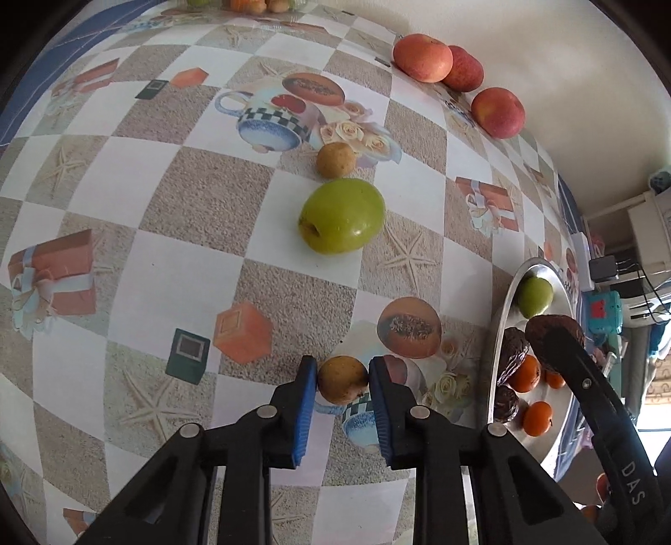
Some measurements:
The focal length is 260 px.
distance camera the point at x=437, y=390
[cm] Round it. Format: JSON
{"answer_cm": 16}
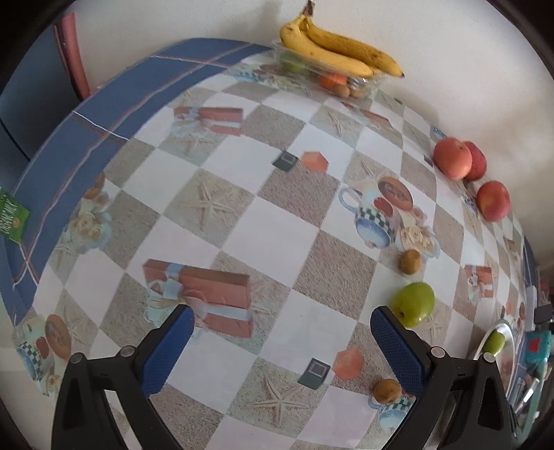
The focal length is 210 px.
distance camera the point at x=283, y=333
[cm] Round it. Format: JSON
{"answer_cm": 15}
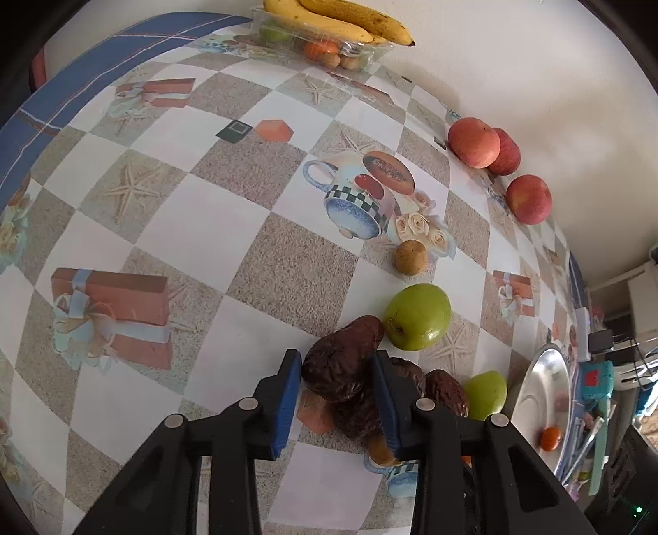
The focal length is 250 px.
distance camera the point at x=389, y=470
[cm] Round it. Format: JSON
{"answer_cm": 13}
